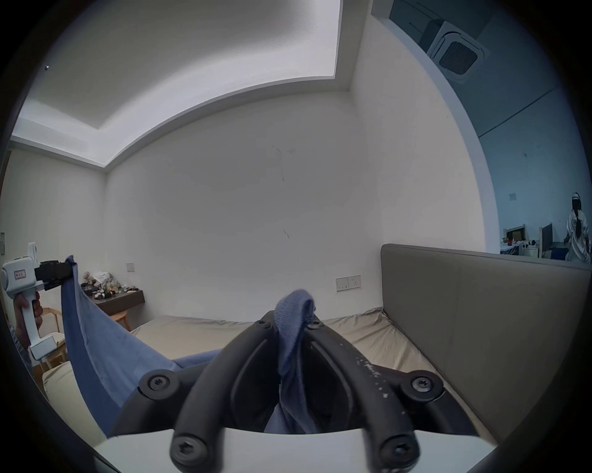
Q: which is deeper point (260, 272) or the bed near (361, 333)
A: point (260, 272)
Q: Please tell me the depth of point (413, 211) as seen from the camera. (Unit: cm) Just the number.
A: 74.5
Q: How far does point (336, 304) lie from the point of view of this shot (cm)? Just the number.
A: 118.0
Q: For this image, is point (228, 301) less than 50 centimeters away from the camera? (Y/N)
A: N
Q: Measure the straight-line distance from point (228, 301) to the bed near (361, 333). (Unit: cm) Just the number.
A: 99.0
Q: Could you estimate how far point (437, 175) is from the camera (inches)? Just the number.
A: 20.2
